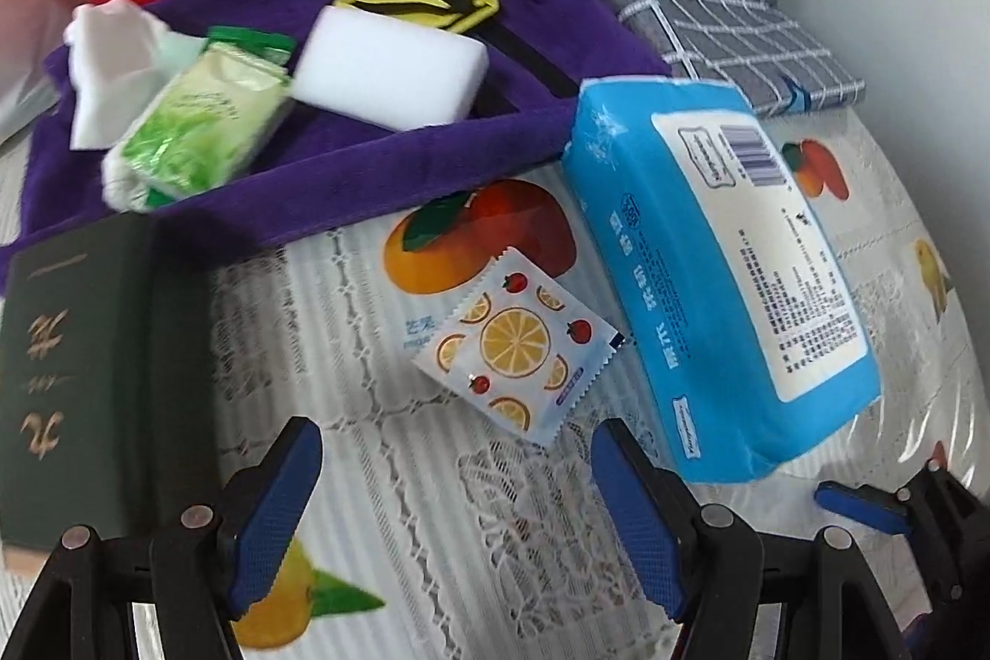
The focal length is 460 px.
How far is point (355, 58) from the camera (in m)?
0.18
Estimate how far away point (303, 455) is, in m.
0.10
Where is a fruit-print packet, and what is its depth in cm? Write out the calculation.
Pixel: (519, 348)
Opposite edges: (462, 304), (580, 396)
Span in pixels = √((580 − 462)² + (396 − 304)²) = 150 px
Physical span ≈ 6.0 cm
Distance = focal length × physical span / span in pixels = 460 × 6.0 / 150 = 18.4 cm
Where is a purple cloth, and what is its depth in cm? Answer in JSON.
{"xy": [330, 171], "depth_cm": 16.3}
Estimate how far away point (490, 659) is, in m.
0.13
